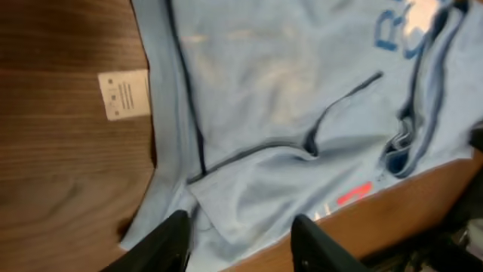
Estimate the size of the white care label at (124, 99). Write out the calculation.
Actual span: about 2.5 cm
Edge pixels: (122, 71), (126, 117)
Span in the image = sqrt((126 - 122)^2 + (117 - 71)^2) = 46 px
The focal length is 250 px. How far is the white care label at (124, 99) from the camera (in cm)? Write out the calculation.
Distance = focal length * actual span / span in the image = 250 * 2.5 / 46 = 13.6 cm
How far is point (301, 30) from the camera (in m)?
0.16
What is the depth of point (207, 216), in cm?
19.1
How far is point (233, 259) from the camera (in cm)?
22.6
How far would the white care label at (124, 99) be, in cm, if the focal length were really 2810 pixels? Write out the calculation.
Distance = focal length * actual span / span in the image = 2810 * 2.5 / 46 = 152.7 cm
